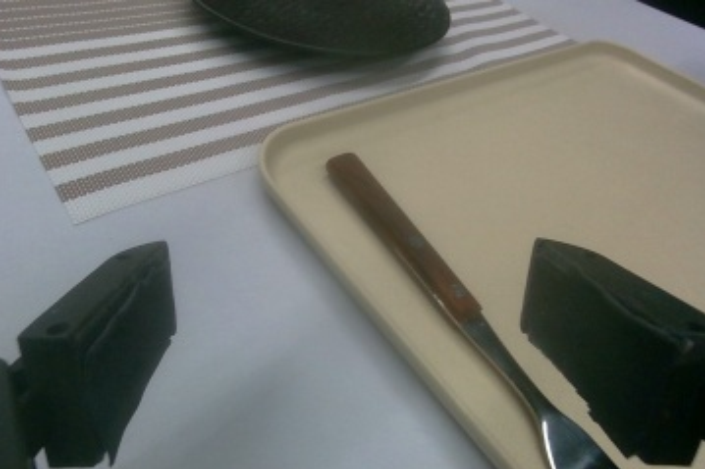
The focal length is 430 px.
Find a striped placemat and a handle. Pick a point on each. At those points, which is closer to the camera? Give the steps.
Striped placemat: at (152, 97), depth: about 24.3 cm
Handle: at (368, 197), depth: about 19.9 cm
Comparison: 19.9 < 24.3
Answer: handle
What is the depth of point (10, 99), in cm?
22.3
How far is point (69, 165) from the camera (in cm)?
19.9
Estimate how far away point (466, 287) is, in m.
0.186
